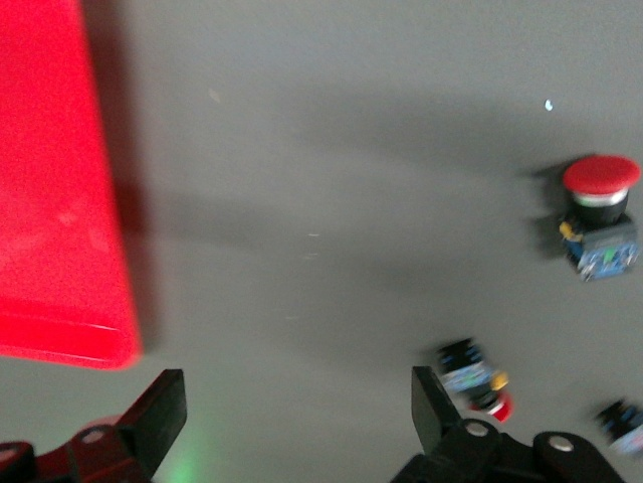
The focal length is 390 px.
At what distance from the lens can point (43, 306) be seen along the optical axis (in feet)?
1.147

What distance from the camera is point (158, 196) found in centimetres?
28.3

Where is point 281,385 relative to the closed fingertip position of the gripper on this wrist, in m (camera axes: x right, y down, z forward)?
(-0.032, 0.076, 0.219)

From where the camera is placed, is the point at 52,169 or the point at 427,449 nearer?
the point at 427,449

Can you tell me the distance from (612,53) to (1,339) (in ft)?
1.645

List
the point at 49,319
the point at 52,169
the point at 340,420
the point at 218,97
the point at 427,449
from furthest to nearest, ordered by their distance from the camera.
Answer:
the point at 340,420
the point at 49,319
the point at 52,169
the point at 218,97
the point at 427,449

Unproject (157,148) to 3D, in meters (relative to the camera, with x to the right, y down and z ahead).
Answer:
(-0.114, -0.066, 0.264)

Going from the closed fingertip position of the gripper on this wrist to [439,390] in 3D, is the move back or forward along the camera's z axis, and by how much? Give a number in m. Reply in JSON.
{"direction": "back", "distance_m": 0.036}

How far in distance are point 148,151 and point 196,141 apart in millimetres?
36

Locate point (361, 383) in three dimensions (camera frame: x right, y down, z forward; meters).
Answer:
(0.035, 0.132, 0.372)

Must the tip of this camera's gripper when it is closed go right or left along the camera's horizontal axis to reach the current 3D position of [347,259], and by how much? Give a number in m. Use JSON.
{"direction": "right", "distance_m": 0.028}

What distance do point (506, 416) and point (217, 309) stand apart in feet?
0.918

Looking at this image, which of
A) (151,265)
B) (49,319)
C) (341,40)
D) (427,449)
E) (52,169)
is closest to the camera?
(427,449)

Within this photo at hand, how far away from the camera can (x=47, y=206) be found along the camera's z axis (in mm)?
294

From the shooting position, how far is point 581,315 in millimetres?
311

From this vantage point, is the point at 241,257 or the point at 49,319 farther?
the point at 49,319

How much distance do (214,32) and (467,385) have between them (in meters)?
0.319

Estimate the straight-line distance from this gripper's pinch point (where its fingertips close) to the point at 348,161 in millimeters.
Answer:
153

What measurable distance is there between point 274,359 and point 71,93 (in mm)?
262

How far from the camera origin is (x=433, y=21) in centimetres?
21.3

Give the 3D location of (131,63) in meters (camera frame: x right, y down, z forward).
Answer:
(-0.118, -0.111, 0.236)

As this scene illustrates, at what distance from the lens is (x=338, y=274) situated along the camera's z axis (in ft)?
1.010

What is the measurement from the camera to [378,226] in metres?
0.283

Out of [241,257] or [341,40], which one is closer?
[341,40]

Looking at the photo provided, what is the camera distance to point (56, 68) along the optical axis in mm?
240

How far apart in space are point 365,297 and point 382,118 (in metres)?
0.143

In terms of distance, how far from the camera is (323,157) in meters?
0.259
